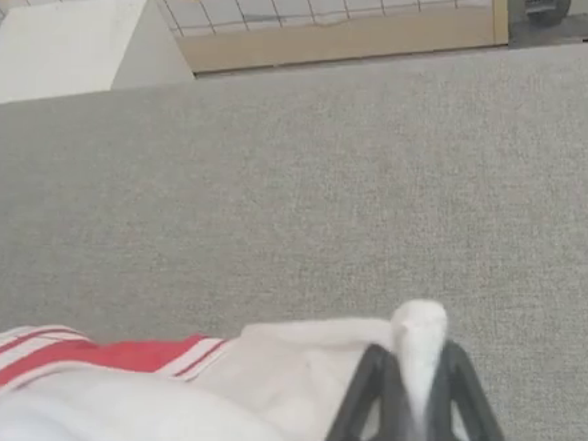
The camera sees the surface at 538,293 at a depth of 11.0 inches.
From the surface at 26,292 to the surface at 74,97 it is 6.4 inches.
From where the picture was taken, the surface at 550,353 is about 10.3 inches away.
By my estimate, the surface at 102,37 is 36.3 inches from the camera.
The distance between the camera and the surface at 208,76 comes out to 41.5 inches.
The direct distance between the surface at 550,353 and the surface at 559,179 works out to 3.9 inches.
